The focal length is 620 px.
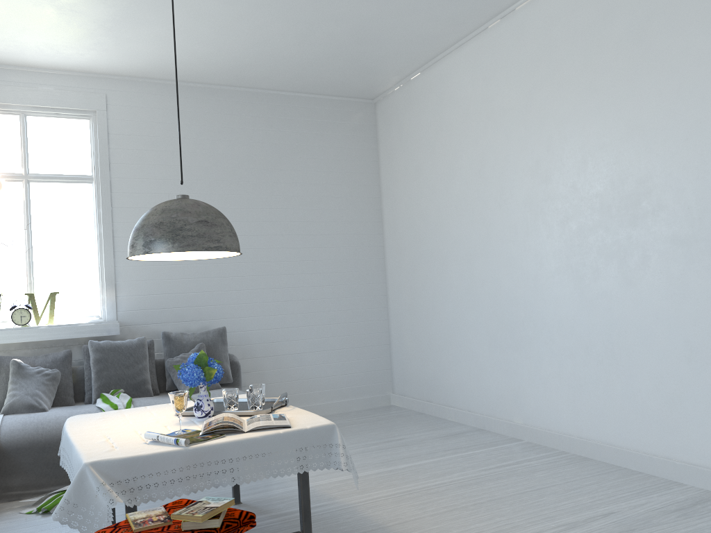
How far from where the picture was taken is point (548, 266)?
16.3 ft

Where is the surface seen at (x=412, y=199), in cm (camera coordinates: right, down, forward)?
(63, -86, 679)

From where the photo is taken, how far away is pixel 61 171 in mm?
6004

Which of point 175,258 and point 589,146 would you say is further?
point 589,146

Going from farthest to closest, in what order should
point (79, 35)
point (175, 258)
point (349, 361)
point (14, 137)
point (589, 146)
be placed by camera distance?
point (349, 361)
point (14, 137)
point (79, 35)
point (589, 146)
point (175, 258)

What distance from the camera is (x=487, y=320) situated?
5.69 m

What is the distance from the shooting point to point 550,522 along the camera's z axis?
3412mm

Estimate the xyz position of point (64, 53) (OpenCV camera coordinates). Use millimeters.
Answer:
(-2640, -2035, 5594)

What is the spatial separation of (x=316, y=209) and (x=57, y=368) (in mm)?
3170

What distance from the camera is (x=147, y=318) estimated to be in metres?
6.21

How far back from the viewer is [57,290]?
19.5 ft

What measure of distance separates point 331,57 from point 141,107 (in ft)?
6.62

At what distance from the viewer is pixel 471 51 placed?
5.75 m

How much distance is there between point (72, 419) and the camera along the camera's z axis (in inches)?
139

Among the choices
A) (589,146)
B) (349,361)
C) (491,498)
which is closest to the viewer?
(491,498)

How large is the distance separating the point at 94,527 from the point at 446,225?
14.7ft

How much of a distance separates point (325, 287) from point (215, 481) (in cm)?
449

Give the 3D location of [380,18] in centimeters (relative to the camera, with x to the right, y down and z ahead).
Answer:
(21, -222, 526)

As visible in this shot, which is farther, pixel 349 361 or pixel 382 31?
pixel 349 361

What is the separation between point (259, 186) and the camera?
6.80m

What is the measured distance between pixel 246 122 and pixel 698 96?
178 inches

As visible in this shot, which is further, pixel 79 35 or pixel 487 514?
pixel 79 35

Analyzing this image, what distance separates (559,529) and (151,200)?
16.0 feet
